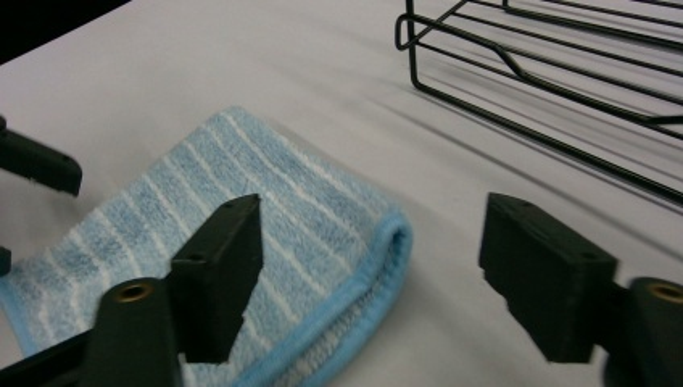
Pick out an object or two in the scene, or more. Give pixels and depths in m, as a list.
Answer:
- cloth [306, 242]: 0.151 m

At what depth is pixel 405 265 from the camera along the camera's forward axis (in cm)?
13.8

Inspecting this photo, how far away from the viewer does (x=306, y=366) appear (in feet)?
0.42

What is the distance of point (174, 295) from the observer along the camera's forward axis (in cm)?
6.7

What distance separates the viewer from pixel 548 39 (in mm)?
230

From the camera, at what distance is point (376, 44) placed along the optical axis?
26.9cm

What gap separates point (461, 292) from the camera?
0.15m

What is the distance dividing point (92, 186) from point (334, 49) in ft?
0.65

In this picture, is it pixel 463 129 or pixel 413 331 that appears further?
pixel 463 129

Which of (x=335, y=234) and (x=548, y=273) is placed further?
(x=335, y=234)

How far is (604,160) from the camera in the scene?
167 millimetres

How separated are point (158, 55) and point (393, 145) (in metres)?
0.26

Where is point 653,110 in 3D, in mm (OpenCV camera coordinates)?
(164, -43, 182)

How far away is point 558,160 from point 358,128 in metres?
0.11

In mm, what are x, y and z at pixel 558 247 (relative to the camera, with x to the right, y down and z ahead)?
(44, 11, 70)

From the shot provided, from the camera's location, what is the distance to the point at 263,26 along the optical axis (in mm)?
322

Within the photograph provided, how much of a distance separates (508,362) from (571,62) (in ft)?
0.61

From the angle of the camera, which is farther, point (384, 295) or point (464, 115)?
point (464, 115)
